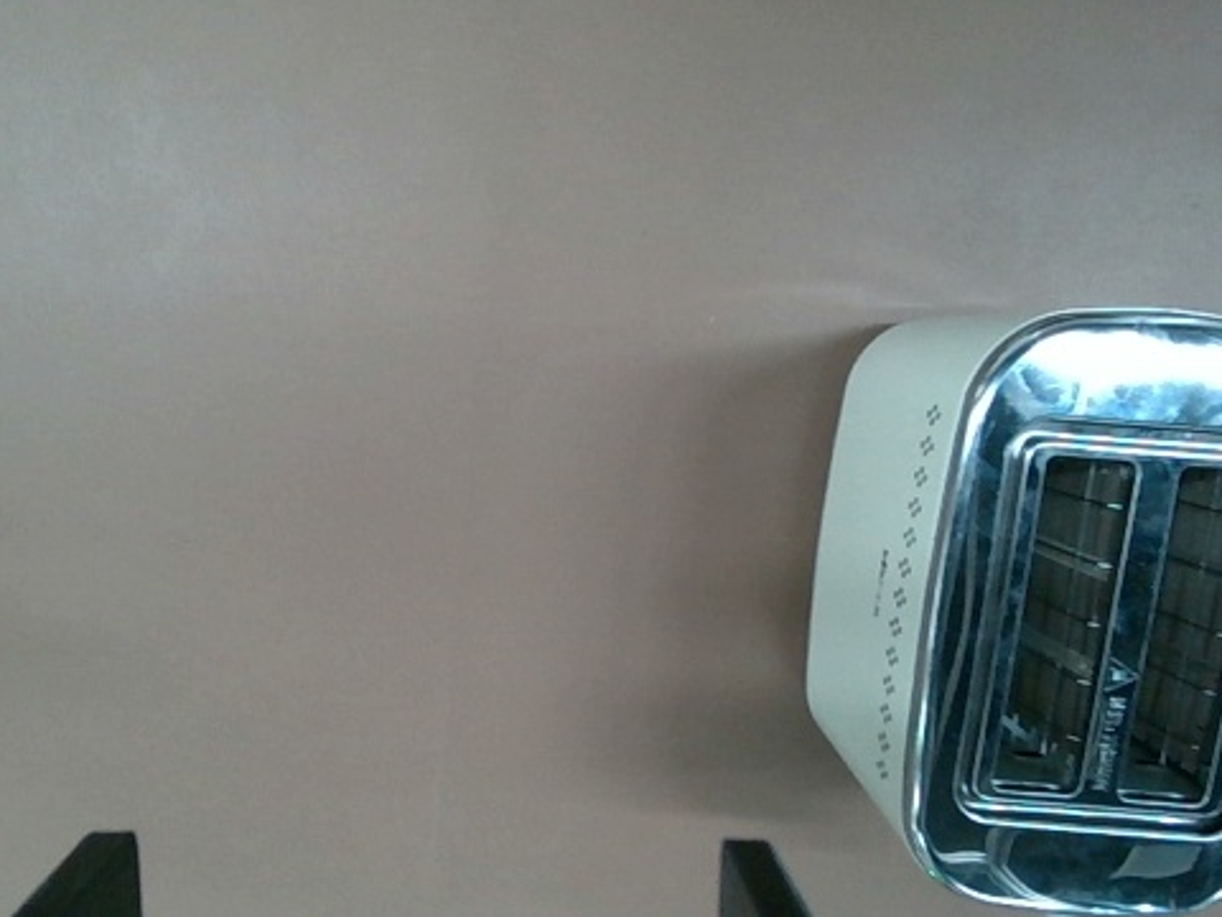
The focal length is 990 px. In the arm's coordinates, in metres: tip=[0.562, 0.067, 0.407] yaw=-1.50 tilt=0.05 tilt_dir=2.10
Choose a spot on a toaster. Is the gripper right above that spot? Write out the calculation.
Toaster: at (1060, 630)
Where the gripper would land: (507, 507)
Offset right in the picture ≈ 0.241 m
Offset up in the picture ≈ -0.035 m
Picture right, in the arm's axes = (cos(yaw), sin(yaw)) = (cos(-1.50), sin(-1.50)) = (0.071, -0.997)
Picture up, in the arm's axes = (-sin(yaw), cos(yaw)) = (0.997, 0.071)
Move = offset right · picture right + offset up · picture up = 0.241 · (0.071, -0.997) + (-0.035) · (0.997, 0.071) = (-0.018, -0.243) m
Target = tip + move = (0.562, 0.067) + (-0.018, -0.243) = (0.544, -0.176) m
Length of the move = √((-0.018)² + (-0.243)²) = 0.244 m
Lined up (within 0.02 m)? 0.244 ≥ 0.02, so no
